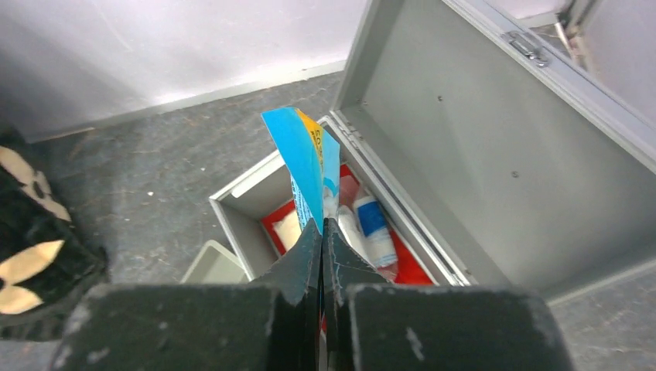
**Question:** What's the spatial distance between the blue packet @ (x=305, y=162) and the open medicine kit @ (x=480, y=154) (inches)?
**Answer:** approx 7.5 in

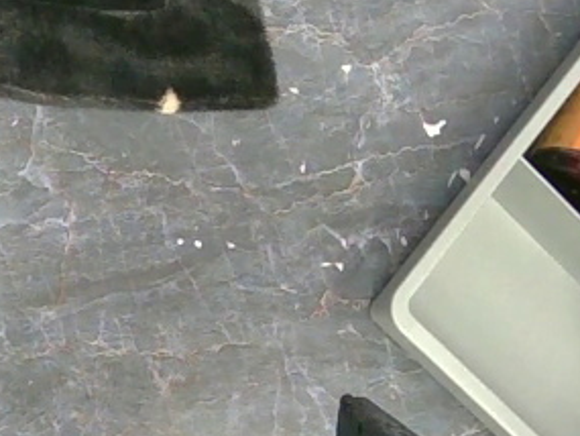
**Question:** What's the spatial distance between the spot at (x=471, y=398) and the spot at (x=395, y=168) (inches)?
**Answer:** approx 4.0 in

